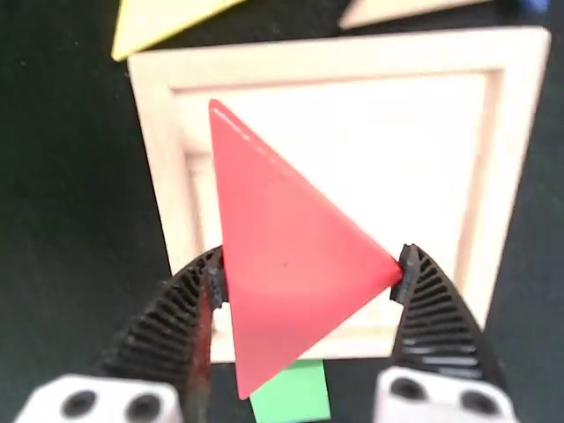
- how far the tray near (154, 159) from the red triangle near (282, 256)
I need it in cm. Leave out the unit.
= 6.2
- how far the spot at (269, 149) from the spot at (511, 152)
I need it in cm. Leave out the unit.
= 10.2
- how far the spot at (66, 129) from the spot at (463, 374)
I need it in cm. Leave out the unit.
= 13.9
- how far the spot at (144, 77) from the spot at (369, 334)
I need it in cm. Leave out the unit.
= 14.0
